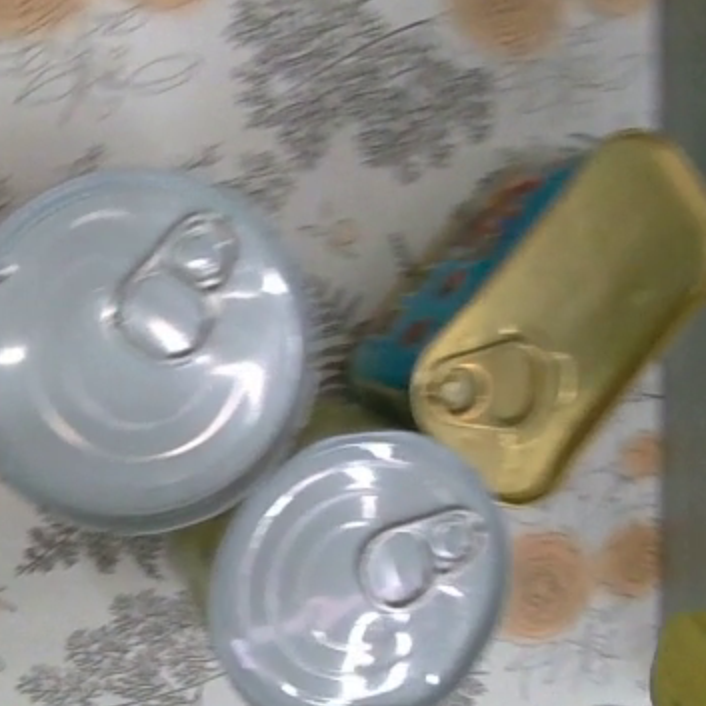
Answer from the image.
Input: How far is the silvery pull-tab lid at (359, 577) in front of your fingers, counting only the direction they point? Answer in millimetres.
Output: 70 mm
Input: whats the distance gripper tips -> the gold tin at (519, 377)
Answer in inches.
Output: 5.0 in
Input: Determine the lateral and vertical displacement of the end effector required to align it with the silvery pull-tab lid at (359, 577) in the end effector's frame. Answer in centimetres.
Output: Right by 2.3 cm / down by 4.8 cm
